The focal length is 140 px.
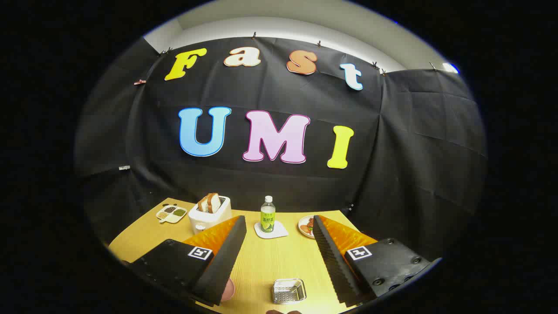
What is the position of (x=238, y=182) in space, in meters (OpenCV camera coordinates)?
(-0.259, 0.135, 0.799)

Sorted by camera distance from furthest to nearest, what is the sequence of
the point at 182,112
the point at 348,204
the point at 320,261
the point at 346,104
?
the point at 348,204, the point at 346,104, the point at 182,112, the point at 320,261

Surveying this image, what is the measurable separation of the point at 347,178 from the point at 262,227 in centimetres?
68.1

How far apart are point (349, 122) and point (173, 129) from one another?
1.147 meters

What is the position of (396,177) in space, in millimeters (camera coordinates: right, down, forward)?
(814, 119, 780)

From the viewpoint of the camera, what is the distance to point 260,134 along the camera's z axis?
764mm

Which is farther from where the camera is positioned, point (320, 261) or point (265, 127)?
point (265, 127)

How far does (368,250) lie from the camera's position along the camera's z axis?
61 millimetres

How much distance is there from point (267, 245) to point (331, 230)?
0.507m

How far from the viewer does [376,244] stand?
2.56 inches

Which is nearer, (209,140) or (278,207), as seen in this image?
(209,140)

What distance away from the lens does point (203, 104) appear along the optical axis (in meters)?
0.677

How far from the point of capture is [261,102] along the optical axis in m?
0.738

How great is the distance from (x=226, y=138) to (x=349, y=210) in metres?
1.125

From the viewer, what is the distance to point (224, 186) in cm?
79.1

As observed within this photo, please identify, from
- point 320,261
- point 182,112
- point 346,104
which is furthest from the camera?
point 346,104

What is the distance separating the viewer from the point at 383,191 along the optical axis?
2.788ft

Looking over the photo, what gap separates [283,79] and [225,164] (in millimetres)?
682

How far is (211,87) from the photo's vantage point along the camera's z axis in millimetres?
666

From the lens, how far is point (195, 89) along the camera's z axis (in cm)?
64.8

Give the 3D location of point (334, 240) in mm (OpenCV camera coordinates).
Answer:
(40, 70, 91)

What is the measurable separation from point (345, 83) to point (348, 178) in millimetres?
788

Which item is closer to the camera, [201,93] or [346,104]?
[201,93]
